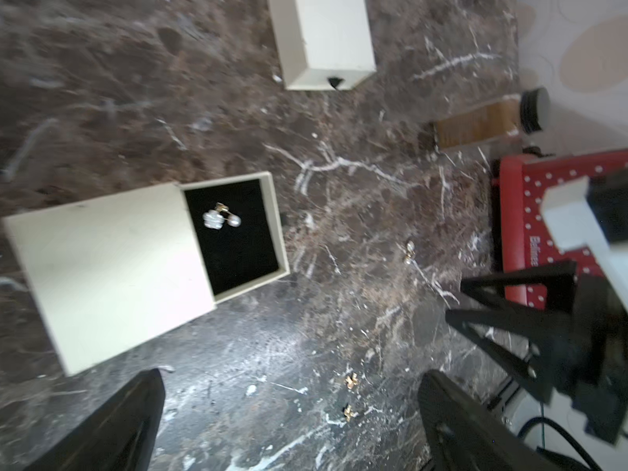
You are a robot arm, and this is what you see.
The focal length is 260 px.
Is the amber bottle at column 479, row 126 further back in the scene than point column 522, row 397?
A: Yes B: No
B
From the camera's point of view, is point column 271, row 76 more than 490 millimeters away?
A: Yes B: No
B
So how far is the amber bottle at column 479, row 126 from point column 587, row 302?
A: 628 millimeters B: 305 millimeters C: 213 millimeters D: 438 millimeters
C
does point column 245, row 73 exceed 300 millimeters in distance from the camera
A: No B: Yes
A
